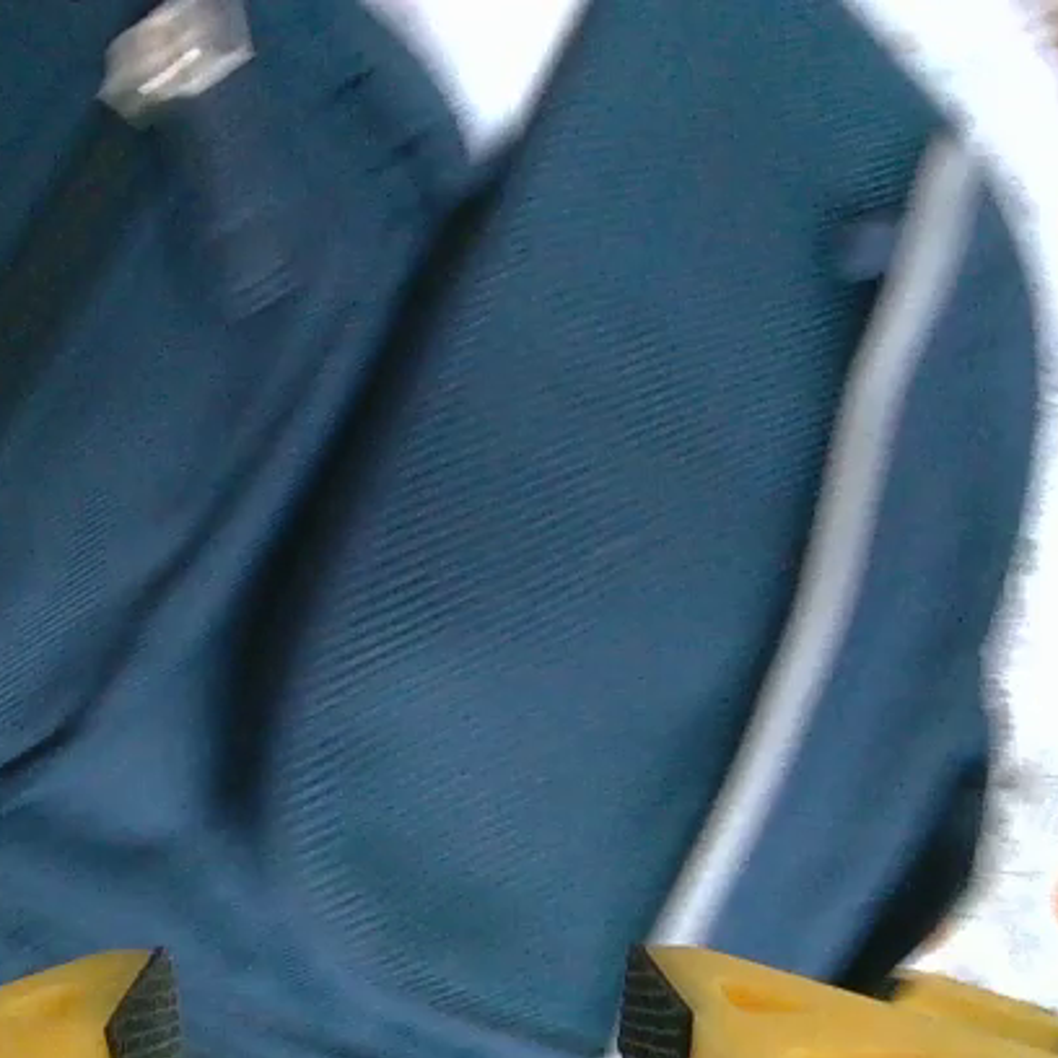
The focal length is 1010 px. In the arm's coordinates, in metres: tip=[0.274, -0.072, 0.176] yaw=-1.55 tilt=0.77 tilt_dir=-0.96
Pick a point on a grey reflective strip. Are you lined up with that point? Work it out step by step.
Grey reflective strip: at (937, 221)
Going straight down, the gripper lands at: (96, 838)
Offset right in the picture ≈ 0.196 m
Offset up in the picture ≈ 0.119 m
Picture right, in the arm's axes = (cos(yaw), sin(yaw)) = (cos(-1.55), sin(-1.55)) = (0.021, -1.000)
Picture up, in the arm's axes = (-sin(yaw), cos(yaw)) = (1.000, 0.021)
Move = offset right * picture right + offset up * picture up = 0.196 * (0.021, -1.000) + 0.119 * (1.000, 0.021) = (0.123, -0.194) m
Goal = tip + move = (0.274, -0.072) + (0.123, -0.194) = (0.397, -0.266) m
Length of the move = sqrt(0.123^2 + (-0.194)^2) = 0.230 m
Lined up (within 0.02 m)? 0.230 >= 0.02, so no
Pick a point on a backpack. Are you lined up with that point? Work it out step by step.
Backpack: at (299, 545)
Going straight down, the gripper lands at: (96, 838)
Offset right in the picture ≈ 0.031 m
Offset up in the picture ≈ 0.043 m
Picture right, in the arm's axes = (cos(yaw), sin(yaw)) = (cos(-1.55), sin(-1.55)) = (0.021, -1.000)
Picture up, in the arm's axes = (-sin(yaw), cos(yaw)) = (1.000, 0.021)
Move = offset right * picture right + offset up * picture up = 0.031 * (0.021, -1.000) + 0.043 * (1.000, 0.021) = (0.044, -0.030) m
Goal = tip + move = (0.274, -0.072) + (0.044, -0.030) = (0.318, -0.102) m
Length of the move = sqrt(0.044^2 + (-0.030)^2) = 0.053 m
Lined up (within 0.02 m)? 0.053 >= 0.02, so no
